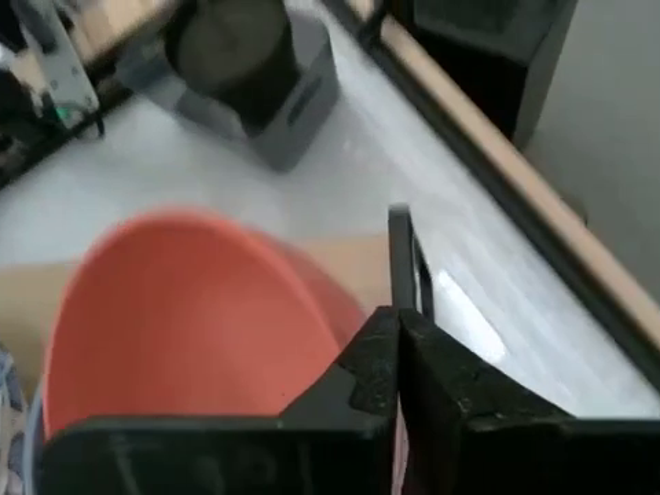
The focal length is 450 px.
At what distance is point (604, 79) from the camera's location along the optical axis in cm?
118.8

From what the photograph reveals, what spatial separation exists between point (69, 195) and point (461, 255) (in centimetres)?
49.7

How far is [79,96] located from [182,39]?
19.9 centimetres

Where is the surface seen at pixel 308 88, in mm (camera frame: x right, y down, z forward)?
(-21, -160, 449)

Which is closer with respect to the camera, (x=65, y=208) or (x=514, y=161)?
(x=514, y=161)

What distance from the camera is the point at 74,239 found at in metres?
0.562

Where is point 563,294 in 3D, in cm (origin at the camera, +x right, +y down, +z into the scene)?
(20.9, 4.3, 38.7)

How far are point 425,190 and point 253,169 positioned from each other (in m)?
0.201

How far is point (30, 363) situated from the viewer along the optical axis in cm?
31.7

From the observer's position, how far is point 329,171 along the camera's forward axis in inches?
19.38

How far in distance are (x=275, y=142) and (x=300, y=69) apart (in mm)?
76

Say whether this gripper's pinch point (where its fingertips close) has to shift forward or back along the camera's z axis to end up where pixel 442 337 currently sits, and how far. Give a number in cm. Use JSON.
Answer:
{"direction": "back", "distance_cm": 2.4}

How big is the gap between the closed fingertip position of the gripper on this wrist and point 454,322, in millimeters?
317

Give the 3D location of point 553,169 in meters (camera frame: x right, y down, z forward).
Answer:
(0.595, -0.207, 1.150)

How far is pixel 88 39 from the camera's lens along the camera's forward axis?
0.615 metres

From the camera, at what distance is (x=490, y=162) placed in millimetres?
431

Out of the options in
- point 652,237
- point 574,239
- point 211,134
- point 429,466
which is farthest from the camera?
point 652,237

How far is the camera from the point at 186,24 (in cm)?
44.9

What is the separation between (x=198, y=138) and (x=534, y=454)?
0.570m

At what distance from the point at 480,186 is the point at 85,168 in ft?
1.631

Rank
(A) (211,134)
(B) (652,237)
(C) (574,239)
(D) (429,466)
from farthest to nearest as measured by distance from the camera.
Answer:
(B) (652,237), (A) (211,134), (C) (574,239), (D) (429,466)

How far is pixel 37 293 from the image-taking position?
1.121 feet

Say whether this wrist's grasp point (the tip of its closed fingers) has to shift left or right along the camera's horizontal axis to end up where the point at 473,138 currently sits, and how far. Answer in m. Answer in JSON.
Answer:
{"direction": "right", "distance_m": 0.131}

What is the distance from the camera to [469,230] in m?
0.428

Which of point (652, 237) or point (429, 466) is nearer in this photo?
point (429, 466)

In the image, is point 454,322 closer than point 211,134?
Yes

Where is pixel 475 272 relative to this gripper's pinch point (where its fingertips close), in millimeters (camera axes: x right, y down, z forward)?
(122, 5, 306)
